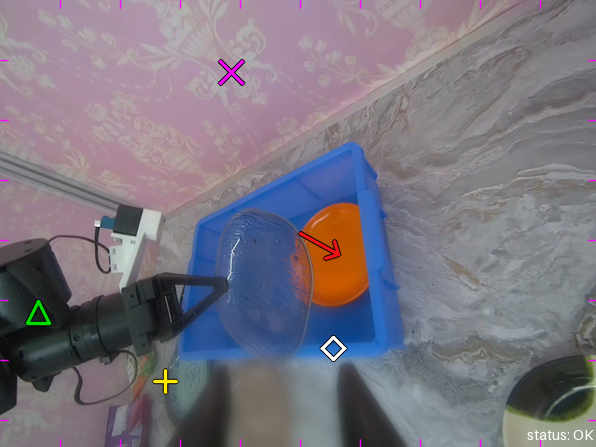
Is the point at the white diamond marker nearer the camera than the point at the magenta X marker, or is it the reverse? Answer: the point at the white diamond marker
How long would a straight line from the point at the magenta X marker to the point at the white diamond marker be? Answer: approximately 444 millimetres
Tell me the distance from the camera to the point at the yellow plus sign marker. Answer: approximately 581 millimetres
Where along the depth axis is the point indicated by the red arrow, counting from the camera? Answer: approximately 423 millimetres
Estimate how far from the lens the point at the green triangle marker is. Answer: approximately 239 millimetres
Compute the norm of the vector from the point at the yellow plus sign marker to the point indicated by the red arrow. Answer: approximately 471 millimetres
